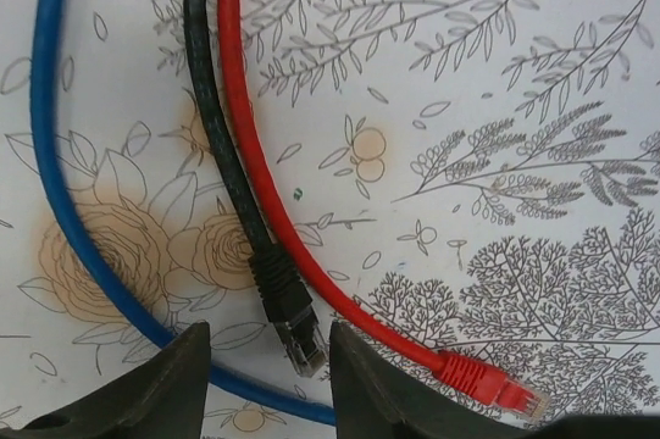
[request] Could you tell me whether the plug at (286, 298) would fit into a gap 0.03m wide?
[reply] Yes
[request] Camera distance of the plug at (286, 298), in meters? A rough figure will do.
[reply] 0.15m
